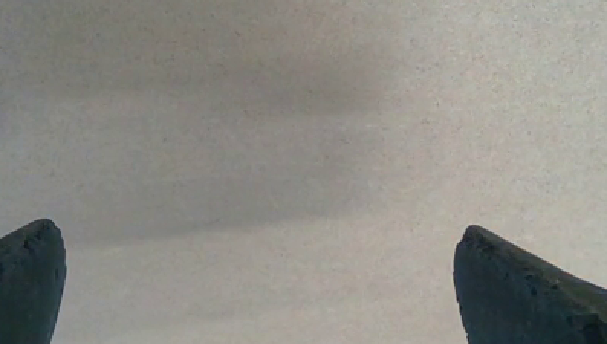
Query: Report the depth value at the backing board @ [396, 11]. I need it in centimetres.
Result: The backing board @ [396, 11] sits 15.7 centimeters from the camera.
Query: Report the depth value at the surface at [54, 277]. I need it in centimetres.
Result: The surface at [54, 277] sits 14.0 centimeters from the camera.
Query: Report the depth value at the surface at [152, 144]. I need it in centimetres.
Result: The surface at [152, 144] sits 17.7 centimeters from the camera.
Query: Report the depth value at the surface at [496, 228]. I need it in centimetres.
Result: The surface at [496, 228] sits 22.3 centimeters from the camera.
